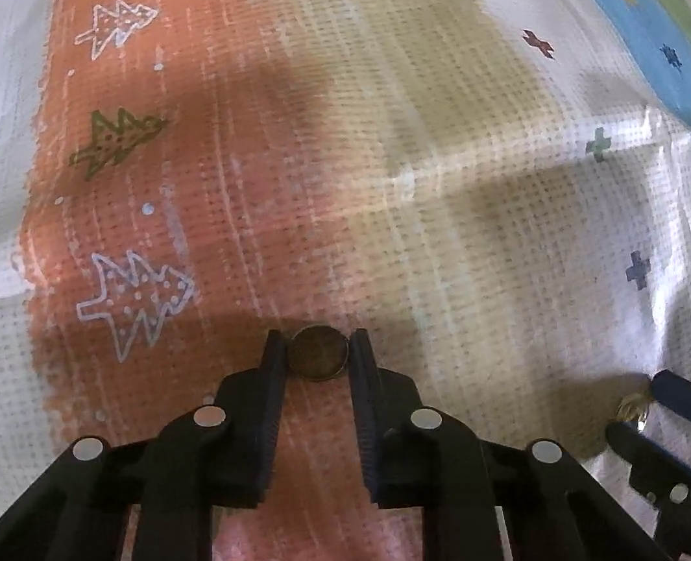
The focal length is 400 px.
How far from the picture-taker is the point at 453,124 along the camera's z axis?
5.31 inches

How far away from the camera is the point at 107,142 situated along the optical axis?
123 millimetres

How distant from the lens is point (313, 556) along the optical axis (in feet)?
0.353

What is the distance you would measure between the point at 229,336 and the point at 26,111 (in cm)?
13.5

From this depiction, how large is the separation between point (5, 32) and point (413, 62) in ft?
0.713

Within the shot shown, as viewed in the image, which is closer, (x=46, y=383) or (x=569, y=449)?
(x=46, y=383)

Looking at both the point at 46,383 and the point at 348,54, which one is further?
the point at 348,54

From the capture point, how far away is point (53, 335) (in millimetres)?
107

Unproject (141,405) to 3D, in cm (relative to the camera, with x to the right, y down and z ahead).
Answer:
(-6.3, 4.1, 11.0)

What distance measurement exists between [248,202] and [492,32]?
13.4 cm

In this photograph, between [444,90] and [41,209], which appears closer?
[41,209]

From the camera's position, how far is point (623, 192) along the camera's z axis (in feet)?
0.457

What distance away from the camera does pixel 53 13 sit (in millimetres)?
128

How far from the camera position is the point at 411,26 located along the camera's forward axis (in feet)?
0.471

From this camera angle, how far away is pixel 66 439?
0.102 meters

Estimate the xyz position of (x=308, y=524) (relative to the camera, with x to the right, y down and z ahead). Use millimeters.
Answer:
(-10, 78, 110)

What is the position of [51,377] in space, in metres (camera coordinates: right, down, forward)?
(-0.097, 0.035, 0.105)

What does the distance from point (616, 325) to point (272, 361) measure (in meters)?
0.130

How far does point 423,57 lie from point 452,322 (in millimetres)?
104

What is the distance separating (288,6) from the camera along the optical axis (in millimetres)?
141

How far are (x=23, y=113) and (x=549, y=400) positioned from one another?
242 millimetres
